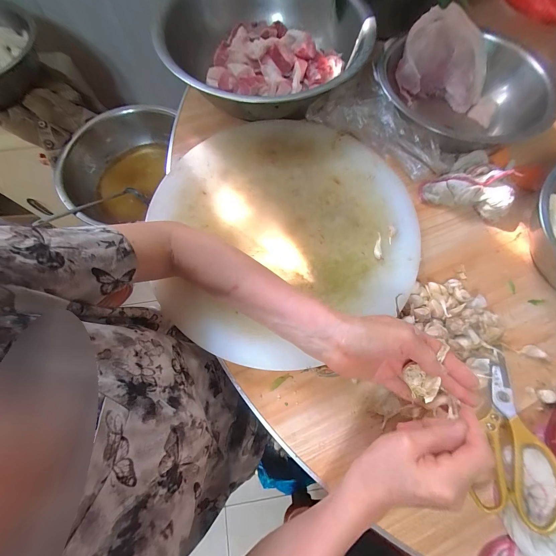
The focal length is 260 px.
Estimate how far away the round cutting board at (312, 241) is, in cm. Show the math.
Endpoints: (146, 218), (418, 218)
Real size ≈ 41.5 cm
Apparent size = 418 − 146 = 272 px
Distance = focal length × real size / apparent size = 260 × 41.5 / 272 = 39.7 cm
